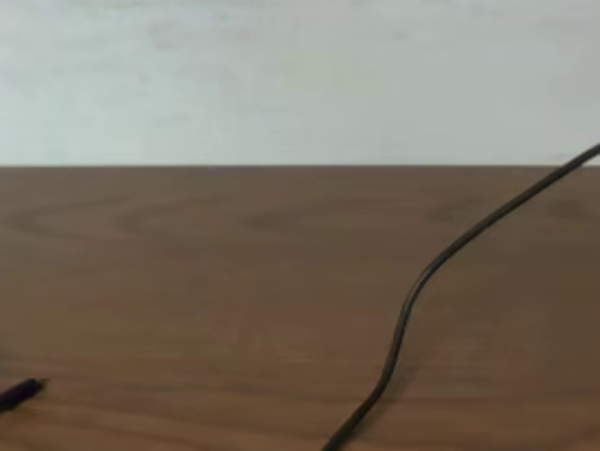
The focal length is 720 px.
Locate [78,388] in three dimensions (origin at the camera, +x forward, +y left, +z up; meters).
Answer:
(0.383, 0.118, -0.087)

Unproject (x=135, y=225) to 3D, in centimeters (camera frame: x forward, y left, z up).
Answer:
(55.0, 12.3, -0.1)

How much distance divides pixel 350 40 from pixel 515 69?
0.131 meters

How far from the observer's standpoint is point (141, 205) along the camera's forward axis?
0.581m

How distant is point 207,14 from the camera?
576mm

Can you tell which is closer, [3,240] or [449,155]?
[3,240]

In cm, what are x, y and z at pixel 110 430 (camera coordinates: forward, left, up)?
(35.2, 9.3, -10.1)

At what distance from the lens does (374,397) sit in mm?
352

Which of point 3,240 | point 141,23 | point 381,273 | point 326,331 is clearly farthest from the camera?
point 141,23

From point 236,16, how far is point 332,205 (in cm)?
16.6

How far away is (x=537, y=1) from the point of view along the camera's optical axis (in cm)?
53.3

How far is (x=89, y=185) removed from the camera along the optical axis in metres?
0.623

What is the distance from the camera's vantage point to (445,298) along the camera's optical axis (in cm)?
43.2

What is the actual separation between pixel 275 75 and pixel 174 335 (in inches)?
10.13

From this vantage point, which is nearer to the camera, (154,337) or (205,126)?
(154,337)

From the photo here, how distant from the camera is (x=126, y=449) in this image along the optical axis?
339 mm

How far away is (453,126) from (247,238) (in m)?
0.200

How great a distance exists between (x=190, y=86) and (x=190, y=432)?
33.9cm

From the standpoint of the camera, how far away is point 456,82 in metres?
0.570

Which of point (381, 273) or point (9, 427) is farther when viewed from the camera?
point (381, 273)

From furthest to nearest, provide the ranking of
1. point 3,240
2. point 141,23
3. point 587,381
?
point 141,23, point 3,240, point 587,381

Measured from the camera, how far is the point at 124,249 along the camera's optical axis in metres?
0.519

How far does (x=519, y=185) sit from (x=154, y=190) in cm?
29.8
